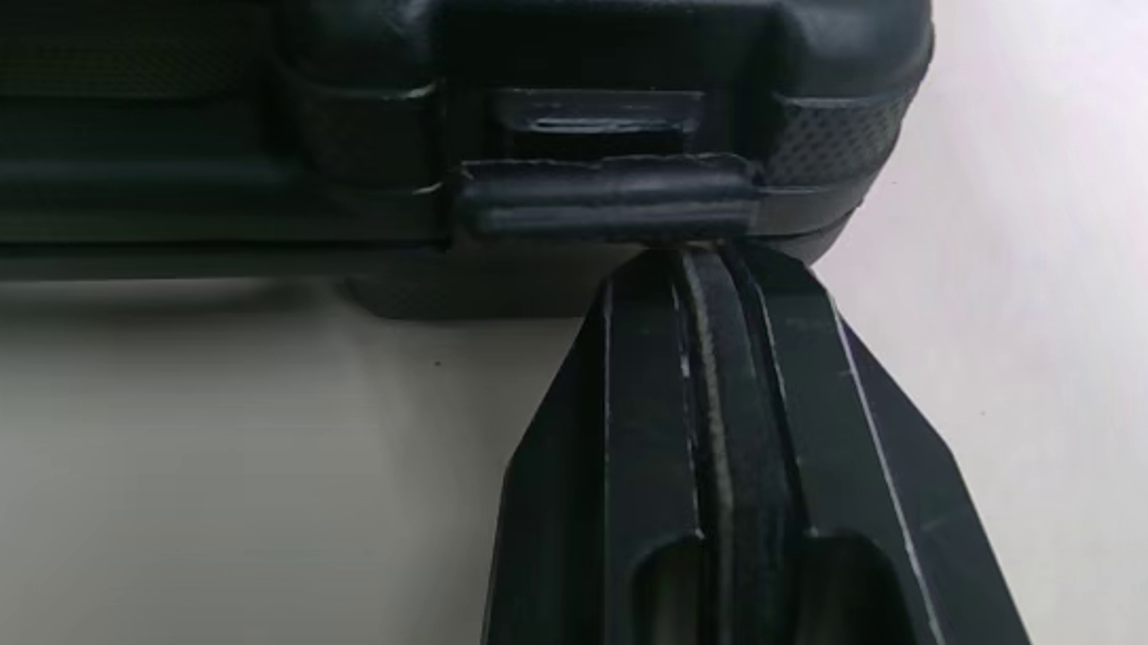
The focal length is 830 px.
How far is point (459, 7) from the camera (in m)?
0.07
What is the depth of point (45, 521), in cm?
9.0
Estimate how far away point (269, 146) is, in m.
0.08
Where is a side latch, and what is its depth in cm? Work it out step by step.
Location: (601, 189)
Edges: (462, 164), (753, 168)
Span in pixels = sqrt((753 - 462)^2 + (168 - 164)^2) = 291 px
True span ≈ 2.8 cm
Distance from the camera = focal length * true span / span in pixels = 830 * 2.8 / 291 = 8.0 cm
